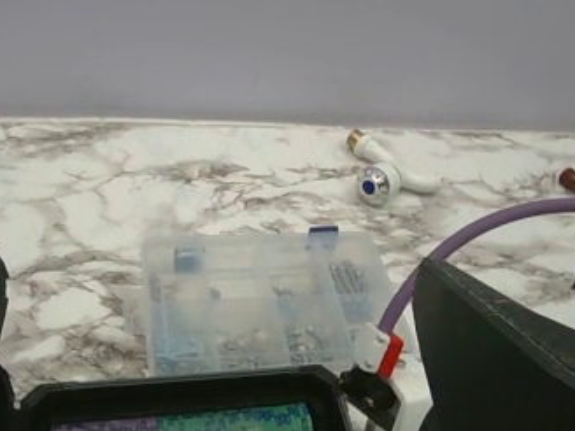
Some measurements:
Q: distance camera pixel (46, 284)
Tell me briefly.
A: Maybe 56.2 centimetres.
Q: distance camera pixel (220, 382)
Tell me briefly.
A: Maybe 47.1 centimetres.
Q: distance camera pixel (309, 186)
Tell me briefly.
A: Maybe 70.9 centimetres.
Q: distance camera pixel (111, 314)
Tell me briefly.
A: Maybe 55.3 centimetres.
